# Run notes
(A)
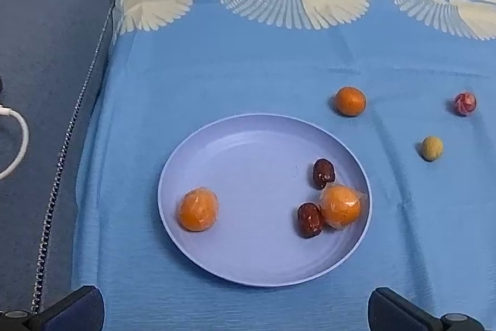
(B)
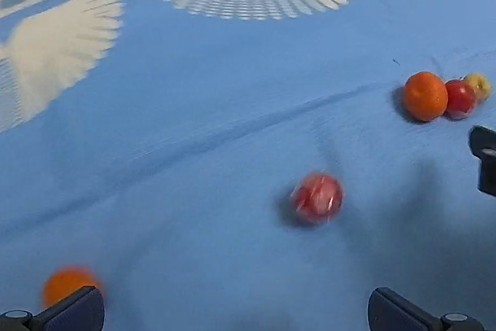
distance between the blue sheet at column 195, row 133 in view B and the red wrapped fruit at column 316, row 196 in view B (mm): 107
